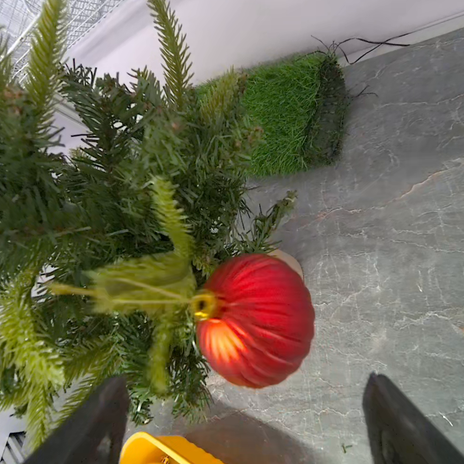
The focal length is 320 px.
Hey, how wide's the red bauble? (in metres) 0.051
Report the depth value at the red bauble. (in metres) 0.129
